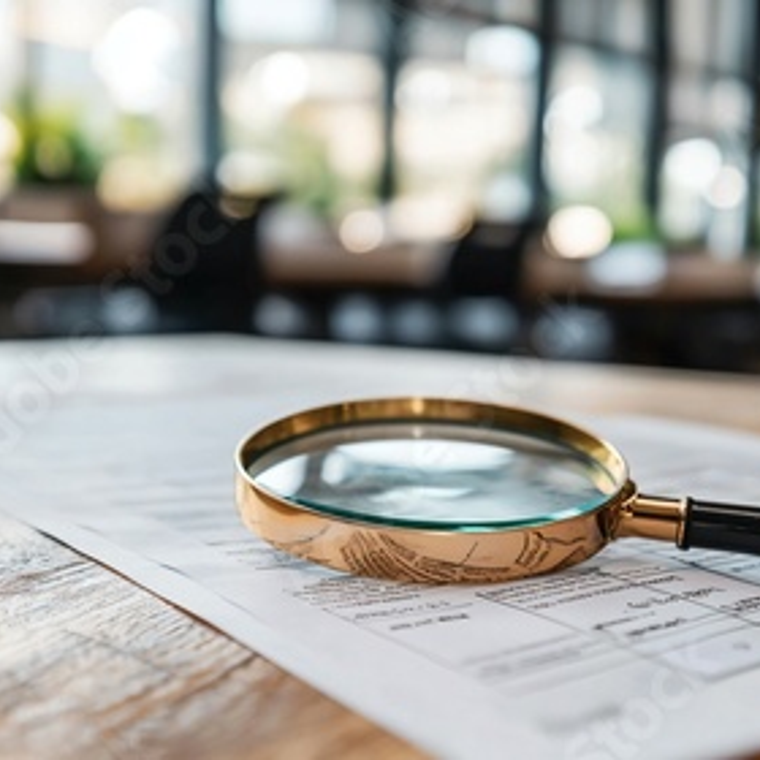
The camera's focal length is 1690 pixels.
Please report the distance between the lens and the magnifying glass lens at 435,476. Report lengths in mm. Number only.

389

Tell me how far into the scene the surface at 470,587 sits, measured from the camera. Report lengths in mm. Number only.

350

Find the distance between the gold metal rim at 430,541 and the camera. Report lengths in mm. Number only.

343

i need the depth for the magnifying glass at 546,506
Report lengths in mm. Number only.

363

What's the range from the camera to the surface at 419,538? Report lengths in mm. Number only.

342

Camera-to-surface at 362,552 range? Report lengths in mm. Number only.

346

Give me the depth of the surface at 476,462. Report lengths in mm. Number only.

398

